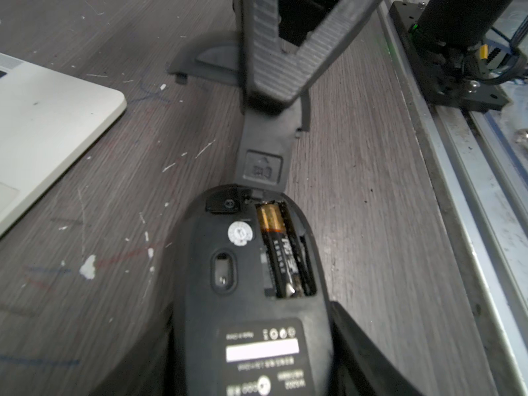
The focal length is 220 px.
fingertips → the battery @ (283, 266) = 3.1 cm
